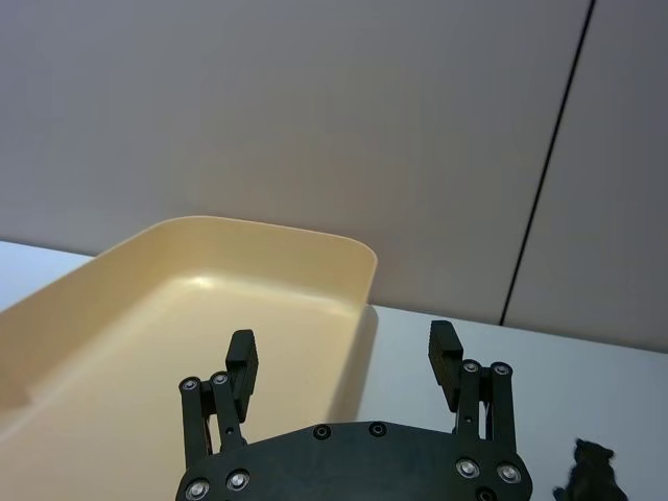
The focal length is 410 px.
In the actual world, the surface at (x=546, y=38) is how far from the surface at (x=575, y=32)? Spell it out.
Two centimetres.

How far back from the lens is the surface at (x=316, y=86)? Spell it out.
Thirty-nine centimetres.

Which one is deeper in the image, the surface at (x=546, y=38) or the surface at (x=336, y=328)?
The surface at (x=336, y=328).

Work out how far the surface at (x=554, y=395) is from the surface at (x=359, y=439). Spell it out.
Thirty-three centimetres.

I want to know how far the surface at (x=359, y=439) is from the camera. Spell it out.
Eleven centimetres.

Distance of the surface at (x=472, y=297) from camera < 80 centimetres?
Yes.

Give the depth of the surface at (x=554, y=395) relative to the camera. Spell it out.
Thirty-seven centimetres.

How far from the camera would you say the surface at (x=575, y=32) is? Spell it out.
Thirty-two centimetres.

